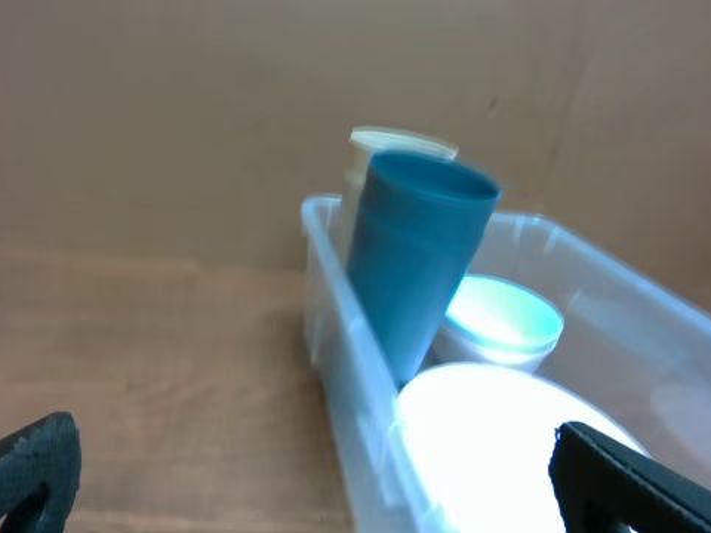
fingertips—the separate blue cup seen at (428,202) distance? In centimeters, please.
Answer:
21.3 cm.
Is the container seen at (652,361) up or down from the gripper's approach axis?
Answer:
Down.
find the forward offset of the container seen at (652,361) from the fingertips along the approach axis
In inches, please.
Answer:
9.5 in.
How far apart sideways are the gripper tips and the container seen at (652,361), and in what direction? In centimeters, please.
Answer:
26.7 cm to the right.
